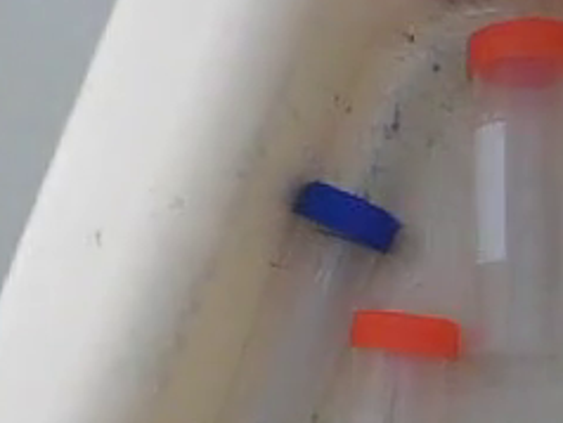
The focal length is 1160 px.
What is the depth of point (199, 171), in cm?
34.8
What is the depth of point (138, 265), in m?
0.338
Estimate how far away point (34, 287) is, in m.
0.303
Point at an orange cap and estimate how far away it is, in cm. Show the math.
Location: (412, 334)
Endpoints: (353, 328), (459, 339)
Span in the image = √((459 - 353)² + (339 - 328)²) = 107 px
True span ≈ 3.5 cm
Depth = focal length × true span / span in the image = 1160 × 3.5 / 107 = 37.9 cm
